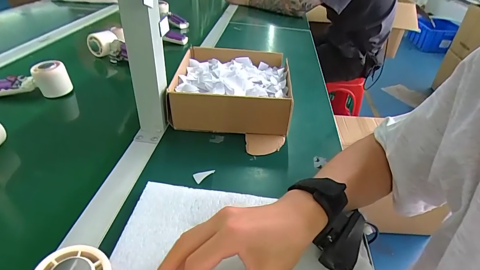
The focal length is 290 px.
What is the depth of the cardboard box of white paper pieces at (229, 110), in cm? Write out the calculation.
Edges: (166, 101), (293, 101)
True size ~ 24.0 cm
Apparent size = 293 - 166 = 127 px
Distance from the camera = focal length * true size / apparent size = 290 * 24.0 / 127 = 54.8 cm
